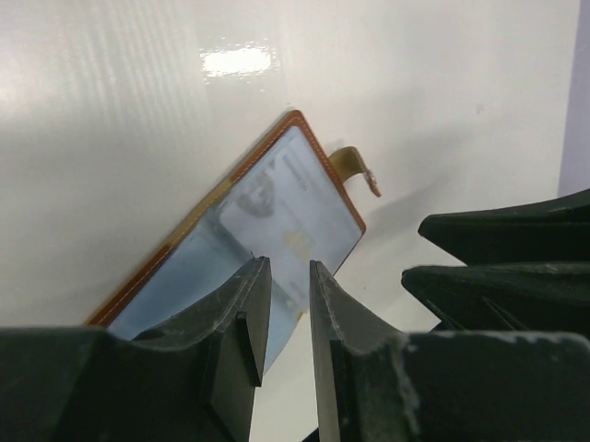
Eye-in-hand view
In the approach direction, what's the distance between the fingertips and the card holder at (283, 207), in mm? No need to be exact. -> 55 millimetres
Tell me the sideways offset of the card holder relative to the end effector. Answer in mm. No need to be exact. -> left: 5 millimetres
